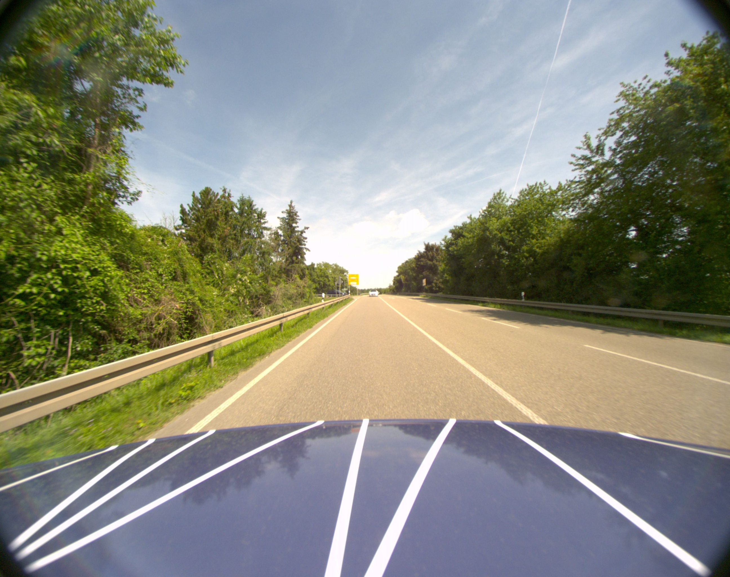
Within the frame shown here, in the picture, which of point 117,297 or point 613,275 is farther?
point 613,275

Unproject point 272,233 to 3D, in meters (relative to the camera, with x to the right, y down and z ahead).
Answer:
(-10.30, -6.38, 28.12)

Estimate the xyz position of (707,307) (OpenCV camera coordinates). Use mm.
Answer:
(14773, 692, 11104)

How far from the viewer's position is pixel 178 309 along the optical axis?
8252mm

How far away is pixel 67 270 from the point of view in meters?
5.06

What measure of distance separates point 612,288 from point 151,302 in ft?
66.2

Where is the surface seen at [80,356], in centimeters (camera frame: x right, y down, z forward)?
(-607, 138, 545)

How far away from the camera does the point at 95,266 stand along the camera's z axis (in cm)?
537

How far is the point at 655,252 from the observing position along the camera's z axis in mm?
10889

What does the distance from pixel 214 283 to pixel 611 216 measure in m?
23.1

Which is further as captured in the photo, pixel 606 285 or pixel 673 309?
pixel 606 285

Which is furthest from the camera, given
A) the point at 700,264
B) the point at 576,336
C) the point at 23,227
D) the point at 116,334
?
the point at 700,264

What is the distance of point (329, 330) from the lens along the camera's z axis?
1047cm

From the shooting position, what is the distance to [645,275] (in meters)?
11.2

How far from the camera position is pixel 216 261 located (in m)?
18.6

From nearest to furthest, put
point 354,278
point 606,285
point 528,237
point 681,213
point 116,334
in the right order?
point 116,334 → point 681,213 → point 606,285 → point 528,237 → point 354,278

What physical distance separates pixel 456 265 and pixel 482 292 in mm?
6676

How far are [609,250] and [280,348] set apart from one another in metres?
17.4

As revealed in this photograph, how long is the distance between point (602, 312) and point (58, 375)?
17984 millimetres

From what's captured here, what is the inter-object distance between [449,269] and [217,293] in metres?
31.8

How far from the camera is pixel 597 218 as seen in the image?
1317cm

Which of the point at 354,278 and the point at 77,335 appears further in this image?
the point at 354,278

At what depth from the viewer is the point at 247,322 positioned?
1438 centimetres
